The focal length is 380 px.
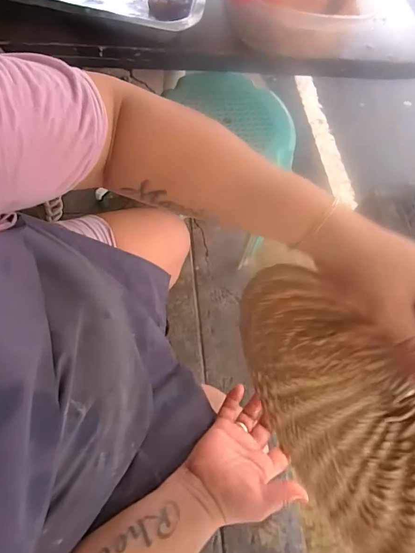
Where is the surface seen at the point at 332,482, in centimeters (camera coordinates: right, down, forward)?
(11.7, 18.5, 40.6)

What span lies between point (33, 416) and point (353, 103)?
83.23 inches

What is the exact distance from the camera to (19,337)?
248 mm

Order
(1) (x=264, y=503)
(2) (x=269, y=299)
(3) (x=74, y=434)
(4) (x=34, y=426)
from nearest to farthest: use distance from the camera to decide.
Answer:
(4) (x=34, y=426)
(3) (x=74, y=434)
(2) (x=269, y=299)
(1) (x=264, y=503)

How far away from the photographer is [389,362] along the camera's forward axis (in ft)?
1.062

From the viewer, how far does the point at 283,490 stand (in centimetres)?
49.9

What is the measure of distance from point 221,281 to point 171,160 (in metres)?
0.958

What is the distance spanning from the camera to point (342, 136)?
6.353 feet

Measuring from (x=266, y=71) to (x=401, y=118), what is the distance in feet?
5.572

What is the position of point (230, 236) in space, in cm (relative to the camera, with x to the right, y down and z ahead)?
(7.6, -15.0, 125.9)

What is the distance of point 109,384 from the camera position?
0.396 metres

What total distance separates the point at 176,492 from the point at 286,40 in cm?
61.0

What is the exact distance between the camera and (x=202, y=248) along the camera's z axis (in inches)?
50.84

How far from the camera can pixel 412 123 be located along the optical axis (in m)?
1.867

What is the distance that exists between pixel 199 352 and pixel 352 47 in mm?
906

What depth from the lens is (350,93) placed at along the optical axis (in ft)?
6.121

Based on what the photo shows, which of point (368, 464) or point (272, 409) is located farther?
point (272, 409)

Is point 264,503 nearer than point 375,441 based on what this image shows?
No

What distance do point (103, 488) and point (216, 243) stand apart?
0.944 meters

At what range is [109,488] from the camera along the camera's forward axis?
41.9 centimetres

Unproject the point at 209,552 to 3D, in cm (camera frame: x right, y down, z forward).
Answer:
(0.3, 61.2, 102.6)

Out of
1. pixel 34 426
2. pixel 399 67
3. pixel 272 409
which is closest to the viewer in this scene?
pixel 34 426

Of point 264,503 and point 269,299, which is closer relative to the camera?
point 269,299
